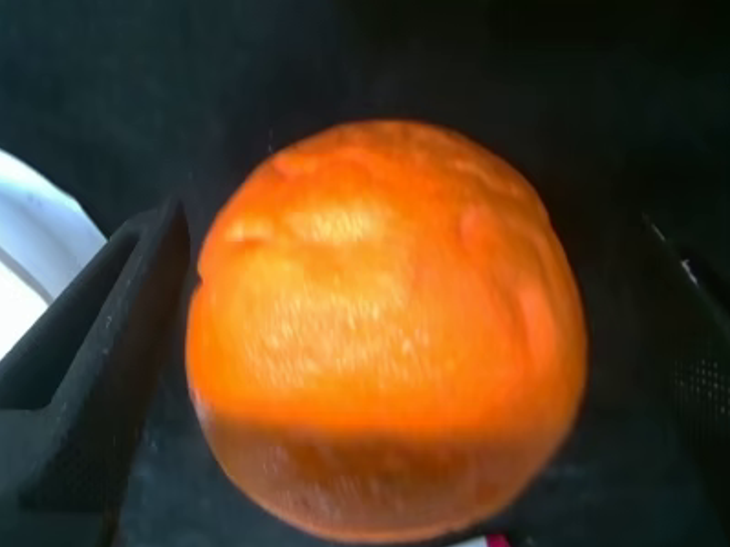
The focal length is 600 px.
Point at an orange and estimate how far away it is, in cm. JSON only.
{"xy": [390, 333], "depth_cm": 7.8}
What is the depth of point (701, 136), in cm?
13.1
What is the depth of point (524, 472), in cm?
8.9
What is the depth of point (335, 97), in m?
0.13
